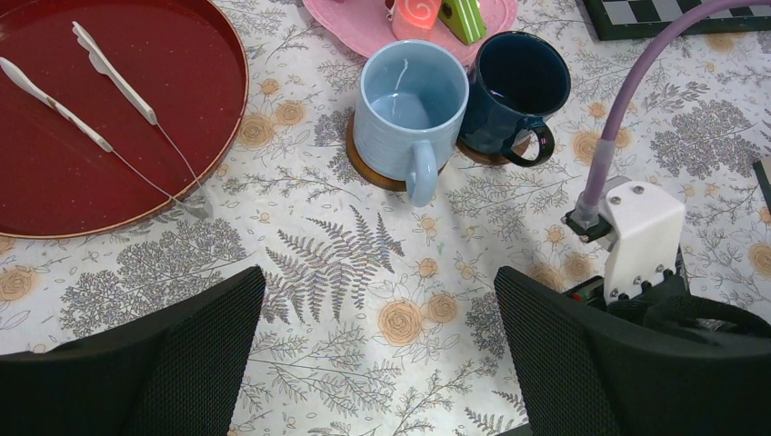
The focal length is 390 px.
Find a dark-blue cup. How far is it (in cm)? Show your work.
Location: (517, 73)
Endpoints: (499, 154), (532, 34)
Size in pixels = sqrt((532 - 499)**2 + (154 - 34)**2) = 124 px
Actual size ~ 11.2 cm
Depth = focal length * actual size / size in pixels = 390 * 11.2 / 124 = 35.2 cm
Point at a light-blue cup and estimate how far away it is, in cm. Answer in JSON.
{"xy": [413, 95], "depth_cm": 40.1}
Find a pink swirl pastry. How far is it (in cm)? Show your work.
Location: (413, 27)
Endpoints: (392, 19), (435, 19)
Size in pixels = 435 - 392 = 43 px
Actual size ~ 4.8 cm
Depth = focal length * actual size / size in pixels = 390 * 4.8 / 43 = 43.5 cm
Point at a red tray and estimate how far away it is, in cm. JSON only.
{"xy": [73, 194], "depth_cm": 34.9}
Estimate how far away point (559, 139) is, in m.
0.436
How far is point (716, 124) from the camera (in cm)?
47.1
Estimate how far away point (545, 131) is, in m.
0.335
